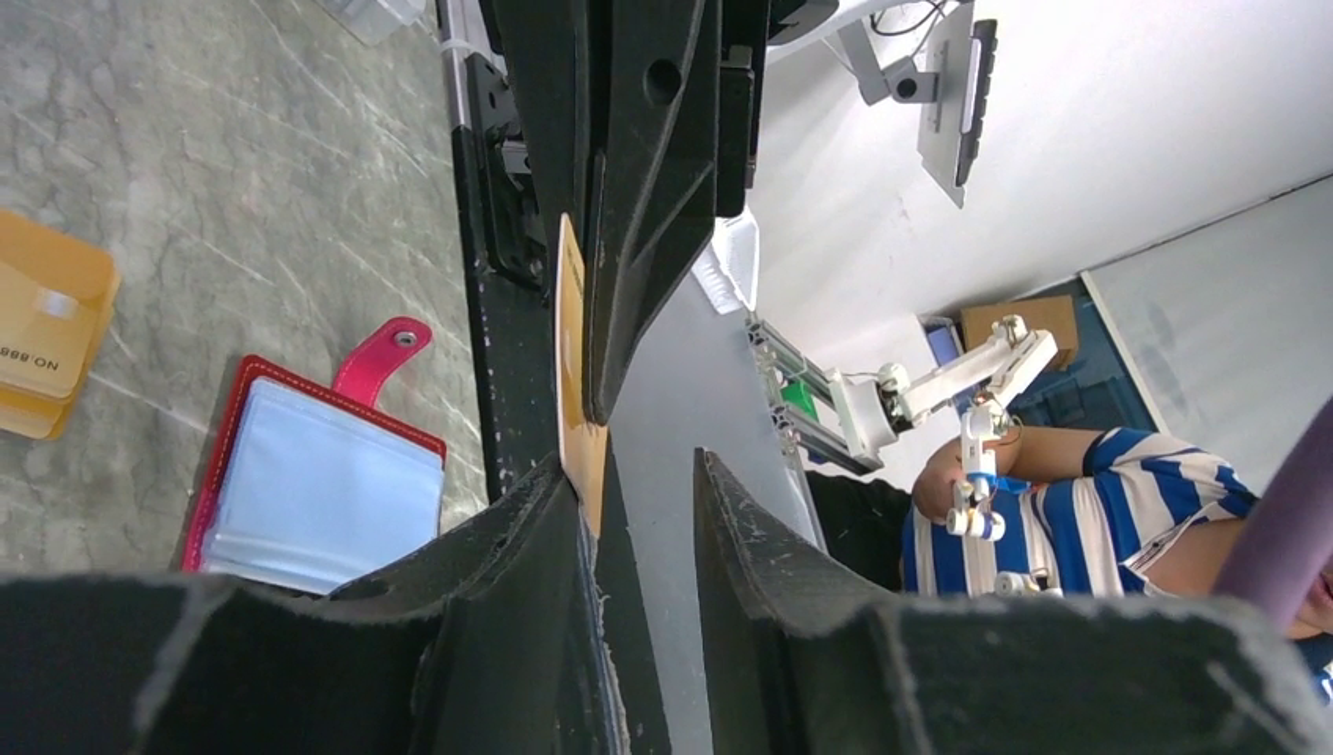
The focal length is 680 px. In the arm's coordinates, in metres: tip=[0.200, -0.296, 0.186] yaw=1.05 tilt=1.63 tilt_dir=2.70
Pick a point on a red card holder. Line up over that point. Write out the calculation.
Red card holder: pixel (400, 338)
Where the gripper would land: (215, 647)
Error right in the picture ≈ 0.003 m
Error up in the picture ≈ 0.133 m
Picture right, in the arm's axes = (cos(yaw), sin(yaw)) = (cos(1.05), sin(1.05)) = (0.498, 0.867)
Picture up, in the arm's axes = (-sin(yaw), cos(yaw)) = (-0.867, 0.498)
Move = error right · picture right + error up · picture up = 0.003 · (0.498, 0.867) + 0.133 · (-0.867, 0.498) = (-0.114, 0.069) m
Goal = tip + move = (0.200, -0.296) + (-0.114, 0.069) = (0.086, -0.227) m
Distance to move = √((-0.114)² + 0.069²) = 0.133 m
Lined up to begin with (within 0.02 m)? 0.133 ≥ 0.02, so no
